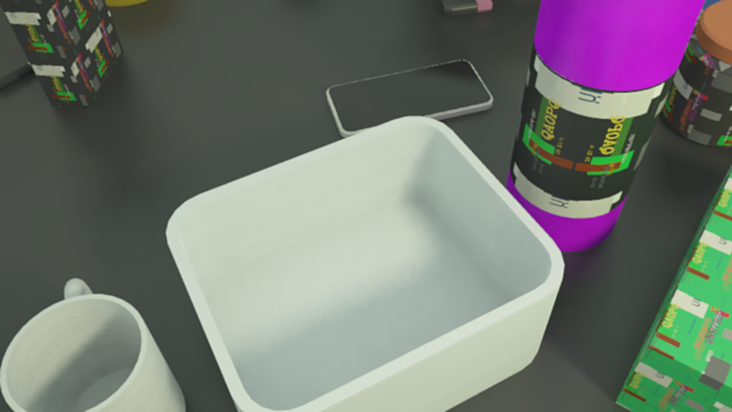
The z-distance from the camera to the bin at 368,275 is 0.489 metres.
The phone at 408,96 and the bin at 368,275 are 0.199 metres apart.
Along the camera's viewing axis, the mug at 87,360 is 0.421 metres out.
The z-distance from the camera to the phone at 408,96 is 0.612 metres.
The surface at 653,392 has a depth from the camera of 0.392 metres.
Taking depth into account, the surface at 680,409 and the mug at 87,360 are 0.363 metres apart.
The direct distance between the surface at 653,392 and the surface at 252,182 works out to 0.280 metres.
